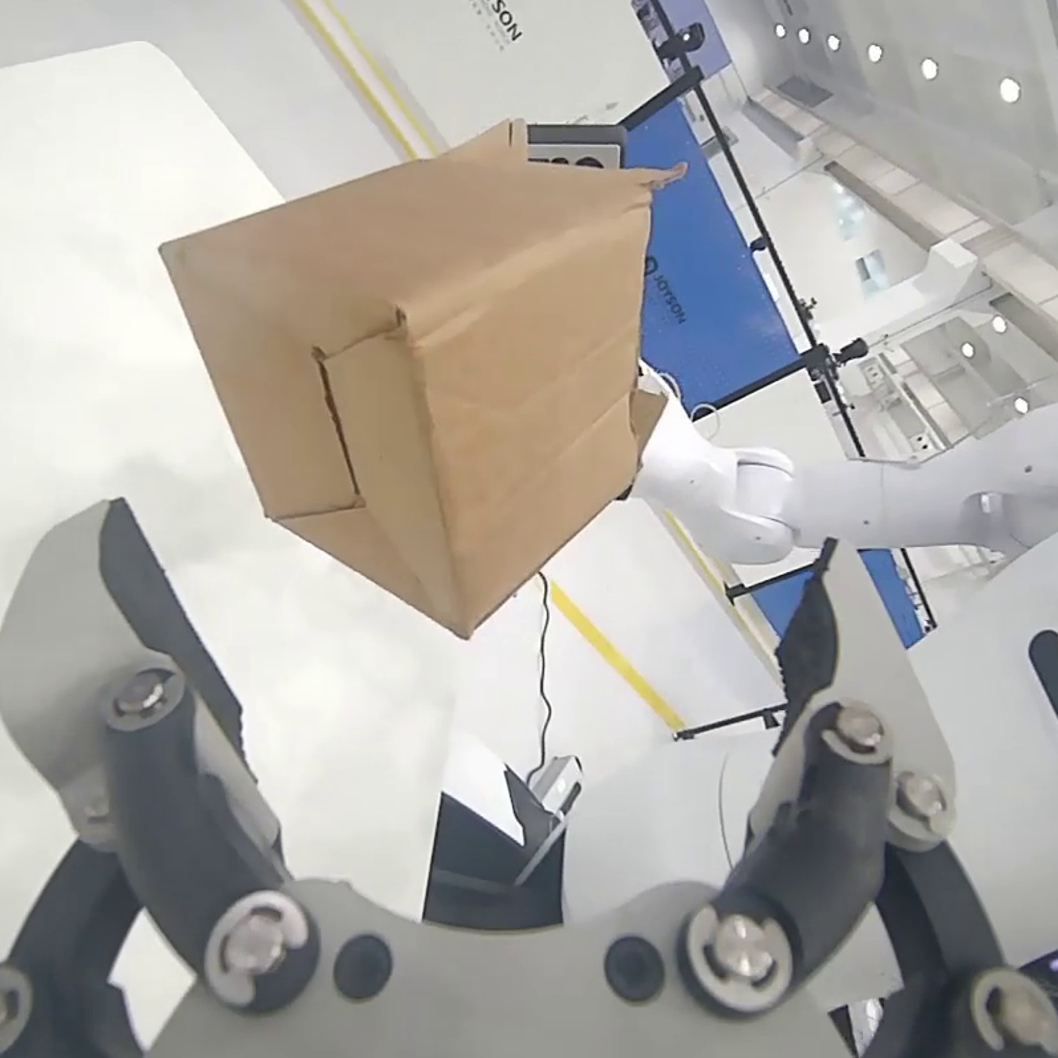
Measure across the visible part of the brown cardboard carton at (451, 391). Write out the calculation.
Physical size ≈ 10.5 cm
Endpoints: (245, 464), (638, 327)
Size in pixels = √((638 − 245)² + (464 − 327)²) = 416 px
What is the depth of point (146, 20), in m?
1.593
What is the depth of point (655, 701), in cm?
265.5
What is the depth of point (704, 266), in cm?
307.6
